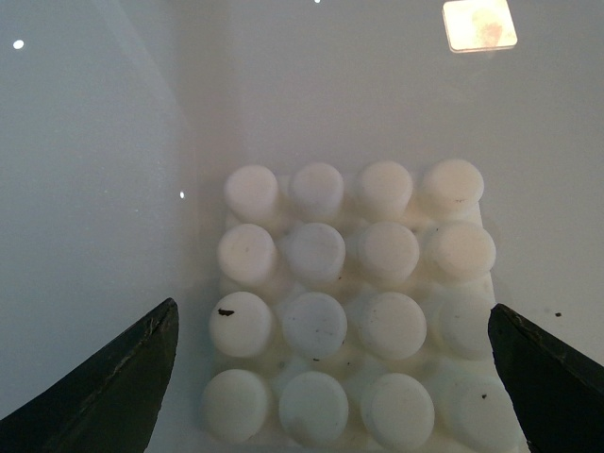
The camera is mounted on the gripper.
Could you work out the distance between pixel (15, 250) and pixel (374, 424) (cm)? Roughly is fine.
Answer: 21 cm
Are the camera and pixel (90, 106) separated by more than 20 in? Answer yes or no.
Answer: no
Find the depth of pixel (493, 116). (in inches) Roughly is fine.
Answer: 9 in
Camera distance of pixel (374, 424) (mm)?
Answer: 140 mm
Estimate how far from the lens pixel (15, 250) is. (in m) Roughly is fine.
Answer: 0.21 m
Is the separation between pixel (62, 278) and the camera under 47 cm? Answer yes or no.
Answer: yes
